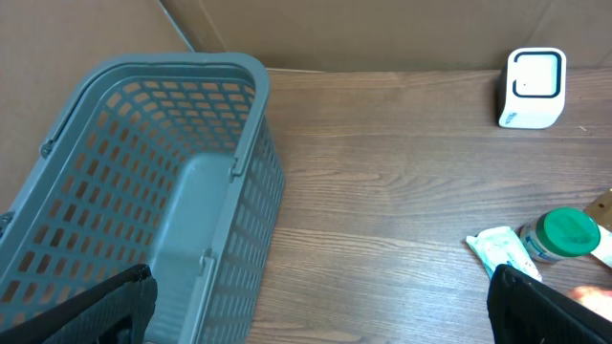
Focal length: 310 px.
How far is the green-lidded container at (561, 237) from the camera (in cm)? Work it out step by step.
Physical span ≈ 6.6 cm
Edge pixels: (554, 210), (566, 258)
Span in pixels = √((566 − 554)² + (258 − 210)²) = 49 px
Depth = focal length × physical span ÷ span in pixels = 310 × 6.6 ÷ 49 = 41.8 cm
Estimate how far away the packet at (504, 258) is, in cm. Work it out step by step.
Physical span ≈ 6.5 cm
Edge pixels: (487, 270), (523, 246)
Span in pixels = √((523 − 487)² + (270 − 246)²) = 43 px
Depth = focal length × physical span ÷ span in pixels = 310 × 6.5 ÷ 43 = 46.9 cm
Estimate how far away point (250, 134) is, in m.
0.357
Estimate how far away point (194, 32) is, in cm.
76.8
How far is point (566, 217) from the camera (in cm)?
42.7
